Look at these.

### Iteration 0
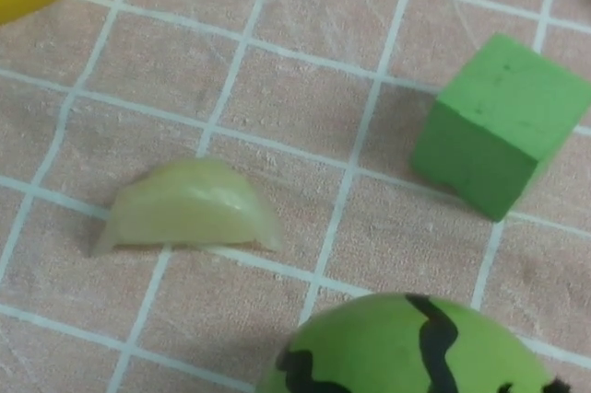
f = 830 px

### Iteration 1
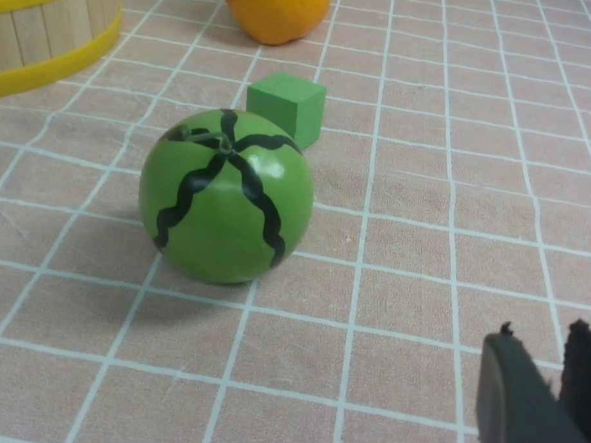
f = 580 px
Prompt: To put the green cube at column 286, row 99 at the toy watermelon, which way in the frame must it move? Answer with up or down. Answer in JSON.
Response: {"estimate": "down"}

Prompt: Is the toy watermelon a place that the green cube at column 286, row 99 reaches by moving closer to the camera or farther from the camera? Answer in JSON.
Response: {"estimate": "closer"}

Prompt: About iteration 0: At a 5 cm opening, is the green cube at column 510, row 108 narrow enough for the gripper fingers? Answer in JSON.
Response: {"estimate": true}

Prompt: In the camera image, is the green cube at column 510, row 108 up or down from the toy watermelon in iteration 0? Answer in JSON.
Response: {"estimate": "up"}

